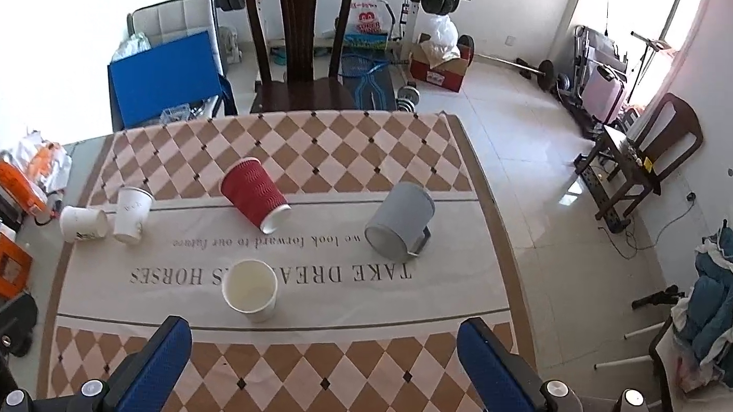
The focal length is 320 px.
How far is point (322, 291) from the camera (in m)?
0.499
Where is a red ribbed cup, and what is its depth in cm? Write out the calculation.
Location: (256, 195)
Edges: (240, 212), (272, 180)
Span in pixels = √((272 − 240)² + (212 − 180)²) = 45 px
Real span ≈ 7.5 cm
Depth = focal length × real span ÷ span in pixels = 320 × 7.5 ÷ 45 = 53.3 cm
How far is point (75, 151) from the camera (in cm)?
67.0
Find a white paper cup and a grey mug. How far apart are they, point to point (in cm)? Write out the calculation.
White paper cup: at (251, 289), depth ≈ 46.8 cm
Grey mug: at (400, 219), depth ≈ 47.9 cm
Offset across the image ≈ 24.9 cm
Depth offset = 47.9 − 46.8 = 1.1 cm
Distance = √(offset across the image² + depth offset²) = √(24.9² + 1.1²) = 24.9 cm
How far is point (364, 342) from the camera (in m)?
0.457
